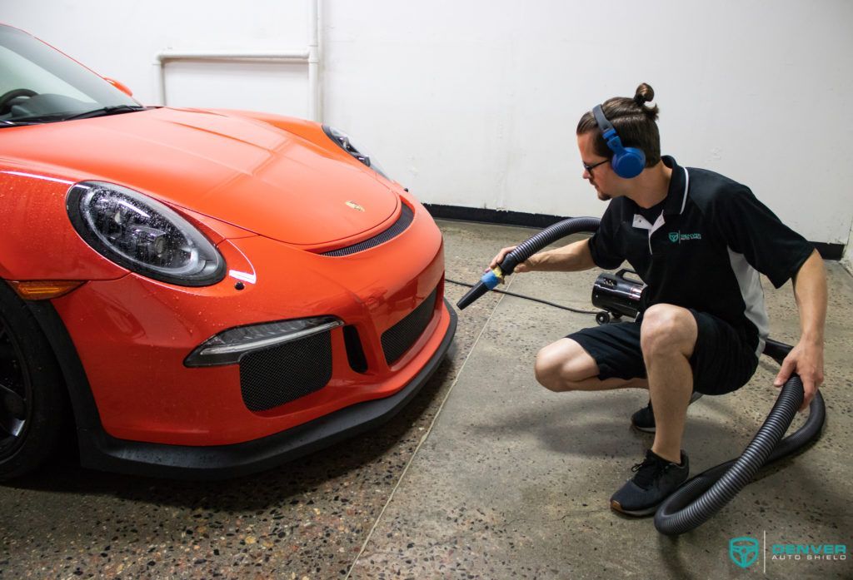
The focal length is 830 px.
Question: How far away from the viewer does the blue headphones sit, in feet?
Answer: 6.5

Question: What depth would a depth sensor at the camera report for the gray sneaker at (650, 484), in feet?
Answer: 6.6

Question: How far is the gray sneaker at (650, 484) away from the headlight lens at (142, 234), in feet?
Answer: 4.4

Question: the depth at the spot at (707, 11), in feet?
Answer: 13.0

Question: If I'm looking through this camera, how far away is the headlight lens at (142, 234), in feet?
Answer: 6.0

